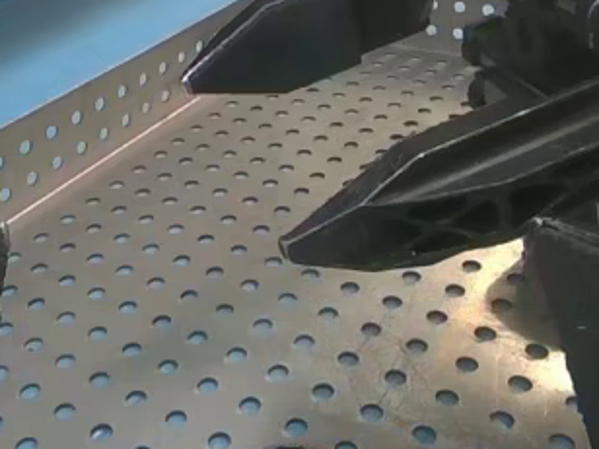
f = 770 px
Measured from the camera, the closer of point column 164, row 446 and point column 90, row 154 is point column 164, row 446.
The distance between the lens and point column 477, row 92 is 21.5 cm.
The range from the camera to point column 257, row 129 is 35.2 cm.
